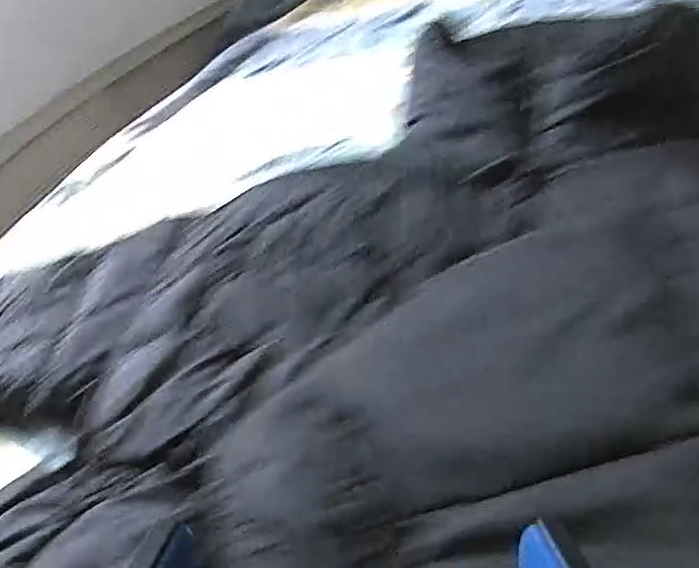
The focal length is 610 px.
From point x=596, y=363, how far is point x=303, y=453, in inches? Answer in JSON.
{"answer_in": 4.4}

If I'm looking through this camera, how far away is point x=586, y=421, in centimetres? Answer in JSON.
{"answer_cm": 17.1}

